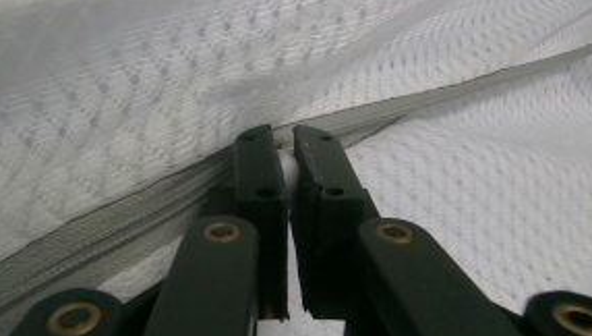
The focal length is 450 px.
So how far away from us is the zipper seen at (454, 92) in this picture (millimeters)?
roughly 178 millimeters

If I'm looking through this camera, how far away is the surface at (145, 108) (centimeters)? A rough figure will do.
roughly 9 centimeters

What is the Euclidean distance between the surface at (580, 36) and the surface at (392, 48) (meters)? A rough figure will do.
roughly 0.13 meters

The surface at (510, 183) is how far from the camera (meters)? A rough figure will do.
roughly 0.18 meters

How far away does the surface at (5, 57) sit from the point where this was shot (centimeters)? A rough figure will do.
roughly 8 centimeters

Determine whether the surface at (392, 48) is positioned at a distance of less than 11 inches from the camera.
yes

